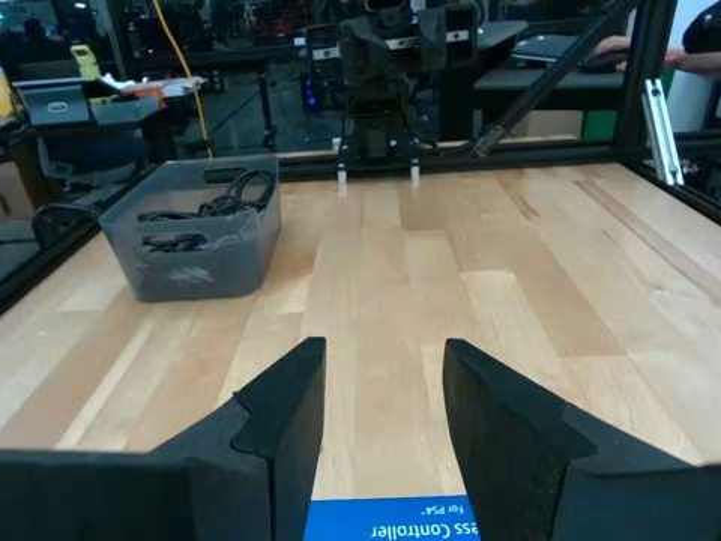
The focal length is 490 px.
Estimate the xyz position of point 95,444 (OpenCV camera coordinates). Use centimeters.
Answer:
(-16.8, 11.0, 29.9)

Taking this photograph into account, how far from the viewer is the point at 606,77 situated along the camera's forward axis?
89.7 centimetres

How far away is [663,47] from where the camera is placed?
668mm

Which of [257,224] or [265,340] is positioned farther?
[257,224]

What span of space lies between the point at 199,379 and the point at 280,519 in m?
0.312

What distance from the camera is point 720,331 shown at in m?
0.367

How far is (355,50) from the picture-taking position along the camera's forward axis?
1.723 ft

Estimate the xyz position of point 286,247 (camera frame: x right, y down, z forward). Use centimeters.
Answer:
(-8.6, -2.7, 55.5)

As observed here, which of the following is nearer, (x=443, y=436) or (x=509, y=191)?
(x=443, y=436)

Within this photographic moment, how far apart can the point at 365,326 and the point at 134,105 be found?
1923mm

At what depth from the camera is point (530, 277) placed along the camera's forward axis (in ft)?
1.493

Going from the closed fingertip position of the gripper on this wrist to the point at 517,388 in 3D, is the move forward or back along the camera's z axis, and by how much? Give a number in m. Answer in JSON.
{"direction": "back", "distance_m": 0.031}

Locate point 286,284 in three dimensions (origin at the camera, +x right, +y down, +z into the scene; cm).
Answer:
(-7.3, 1.4, 47.3)

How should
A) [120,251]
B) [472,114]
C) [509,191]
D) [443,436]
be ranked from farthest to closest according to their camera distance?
[472,114] → [509,191] → [120,251] → [443,436]

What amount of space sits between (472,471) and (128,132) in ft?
8.241

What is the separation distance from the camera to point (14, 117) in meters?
1.918

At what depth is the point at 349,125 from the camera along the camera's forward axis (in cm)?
72.0

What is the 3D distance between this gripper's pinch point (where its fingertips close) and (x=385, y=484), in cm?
18.1

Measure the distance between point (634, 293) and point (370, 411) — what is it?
0.855ft

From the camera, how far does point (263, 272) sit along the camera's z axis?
18.78 inches

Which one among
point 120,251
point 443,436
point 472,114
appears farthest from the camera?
point 472,114

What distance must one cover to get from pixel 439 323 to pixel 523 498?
332 millimetres

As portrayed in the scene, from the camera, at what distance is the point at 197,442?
6.0 centimetres

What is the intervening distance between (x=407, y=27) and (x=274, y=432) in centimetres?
55.7

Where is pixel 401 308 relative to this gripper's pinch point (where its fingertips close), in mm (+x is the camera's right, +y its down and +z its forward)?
(29, 13, 311)

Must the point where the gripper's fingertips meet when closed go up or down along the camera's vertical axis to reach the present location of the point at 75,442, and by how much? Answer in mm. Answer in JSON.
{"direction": "down", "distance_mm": 90}

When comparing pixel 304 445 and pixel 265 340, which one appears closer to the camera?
pixel 304 445
